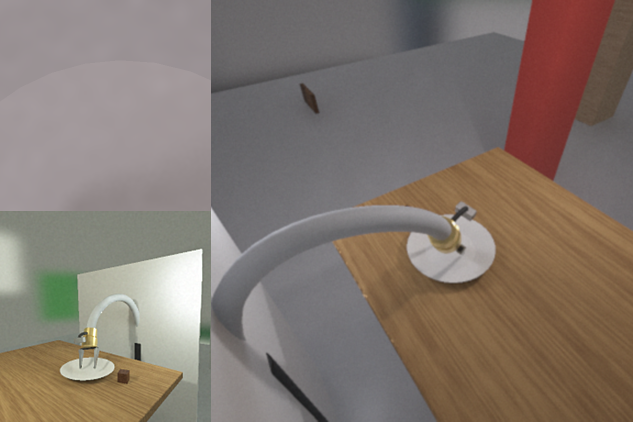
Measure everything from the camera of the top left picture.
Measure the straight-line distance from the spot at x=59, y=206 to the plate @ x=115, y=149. 2.7 centimetres.
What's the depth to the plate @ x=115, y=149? 13.7 centimetres.
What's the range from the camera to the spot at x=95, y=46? 14.4 centimetres.
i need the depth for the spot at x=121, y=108 14.0 centimetres.
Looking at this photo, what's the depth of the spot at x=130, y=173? 13.4 centimetres.
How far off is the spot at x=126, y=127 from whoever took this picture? 13.8 centimetres.
